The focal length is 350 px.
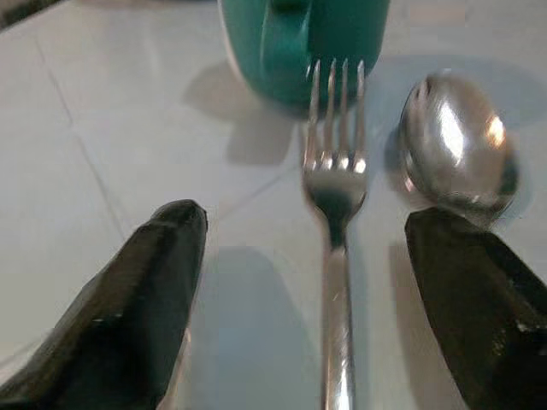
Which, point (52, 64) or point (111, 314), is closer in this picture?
point (111, 314)

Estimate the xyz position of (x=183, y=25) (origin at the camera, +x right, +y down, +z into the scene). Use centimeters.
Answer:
(-6.7, -13.1, 26.2)

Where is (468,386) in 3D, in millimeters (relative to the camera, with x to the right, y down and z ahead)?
(40, 38, 70)

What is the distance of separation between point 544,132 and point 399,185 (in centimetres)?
7.0

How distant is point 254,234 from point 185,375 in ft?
0.147

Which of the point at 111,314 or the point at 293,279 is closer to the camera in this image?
the point at 111,314

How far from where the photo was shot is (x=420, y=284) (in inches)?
3.61

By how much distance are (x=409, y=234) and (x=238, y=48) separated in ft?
0.339

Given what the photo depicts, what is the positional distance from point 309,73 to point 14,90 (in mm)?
176

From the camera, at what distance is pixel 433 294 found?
3.36 inches

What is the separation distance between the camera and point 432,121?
0.383 ft

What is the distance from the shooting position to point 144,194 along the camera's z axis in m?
0.128

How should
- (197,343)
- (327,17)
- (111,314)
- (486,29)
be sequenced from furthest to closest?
1. (486,29)
2. (327,17)
3. (197,343)
4. (111,314)

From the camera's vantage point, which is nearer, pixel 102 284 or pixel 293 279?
pixel 102 284

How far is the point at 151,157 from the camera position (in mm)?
144

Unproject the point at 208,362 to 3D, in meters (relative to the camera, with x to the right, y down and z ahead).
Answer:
(-0.016, 0.039, 0.084)

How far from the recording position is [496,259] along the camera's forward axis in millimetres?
67

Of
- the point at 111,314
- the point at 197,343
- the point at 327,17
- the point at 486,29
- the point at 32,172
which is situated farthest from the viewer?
the point at 486,29

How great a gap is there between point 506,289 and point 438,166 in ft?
0.186

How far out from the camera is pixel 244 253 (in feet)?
0.349

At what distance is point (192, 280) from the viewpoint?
0.300 ft

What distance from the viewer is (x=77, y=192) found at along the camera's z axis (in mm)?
132

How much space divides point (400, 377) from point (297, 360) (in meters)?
0.023
